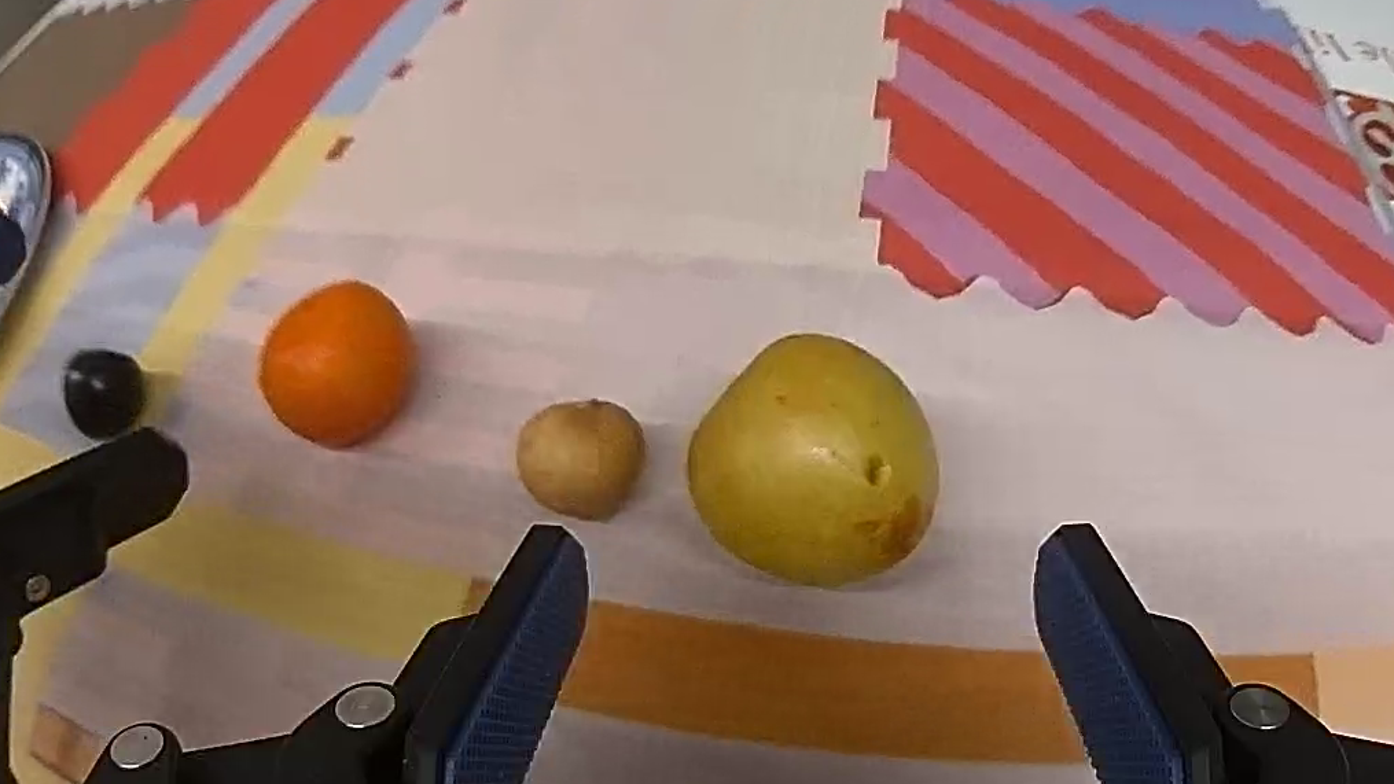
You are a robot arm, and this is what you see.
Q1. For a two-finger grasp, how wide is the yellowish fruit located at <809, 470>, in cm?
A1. About 4.6 cm.

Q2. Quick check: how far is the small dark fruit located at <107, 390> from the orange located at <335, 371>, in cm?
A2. About 8.7 cm.

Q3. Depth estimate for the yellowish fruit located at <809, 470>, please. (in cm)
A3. About 14.6 cm.

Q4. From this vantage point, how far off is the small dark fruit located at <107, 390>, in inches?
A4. About 6.8 in.

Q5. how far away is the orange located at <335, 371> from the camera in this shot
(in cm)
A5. About 17.0 cm.

